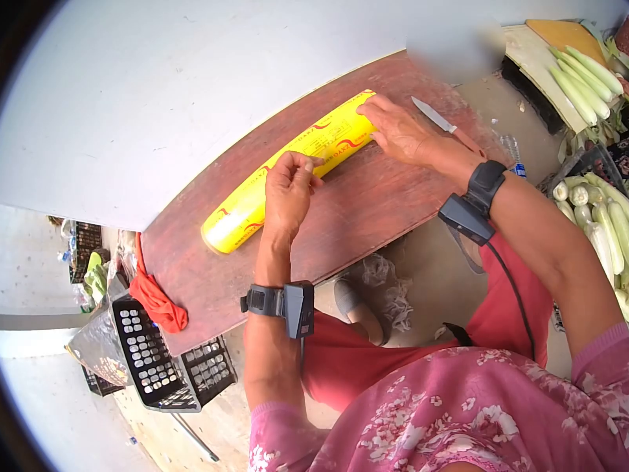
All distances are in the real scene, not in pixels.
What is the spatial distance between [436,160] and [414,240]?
0.44m

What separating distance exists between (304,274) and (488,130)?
48.7 centimetres

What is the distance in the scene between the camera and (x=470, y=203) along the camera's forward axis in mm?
233

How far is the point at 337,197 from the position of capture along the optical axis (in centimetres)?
45.3

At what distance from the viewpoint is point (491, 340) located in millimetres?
283

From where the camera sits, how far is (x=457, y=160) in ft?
0.78

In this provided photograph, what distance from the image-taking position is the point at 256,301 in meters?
0.29

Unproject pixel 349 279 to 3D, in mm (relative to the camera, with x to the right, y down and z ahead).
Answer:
(102, 128, 696)

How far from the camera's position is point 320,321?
44.4 cm

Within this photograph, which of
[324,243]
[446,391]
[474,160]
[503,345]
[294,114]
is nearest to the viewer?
[446,391]

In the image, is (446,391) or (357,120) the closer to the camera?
(446,391)

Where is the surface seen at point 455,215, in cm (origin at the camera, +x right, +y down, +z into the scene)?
(16.0, -2.4, 24.1)

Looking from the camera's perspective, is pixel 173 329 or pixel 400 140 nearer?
pixel 400 140

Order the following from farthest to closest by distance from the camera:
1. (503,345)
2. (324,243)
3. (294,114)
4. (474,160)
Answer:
(294,114), (324,243), (503,345), (474,160)

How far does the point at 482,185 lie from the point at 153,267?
809 mm

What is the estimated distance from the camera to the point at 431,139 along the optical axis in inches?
10.42

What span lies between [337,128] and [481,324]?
0.41 meters

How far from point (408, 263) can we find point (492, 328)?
0.39m

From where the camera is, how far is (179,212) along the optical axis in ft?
1.99

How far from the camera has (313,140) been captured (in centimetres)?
39.0

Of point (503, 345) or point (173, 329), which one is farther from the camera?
point (173, 329)

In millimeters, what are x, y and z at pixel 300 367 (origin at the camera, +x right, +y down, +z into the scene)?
(-24, 182, 302)

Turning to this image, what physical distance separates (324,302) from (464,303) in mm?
426
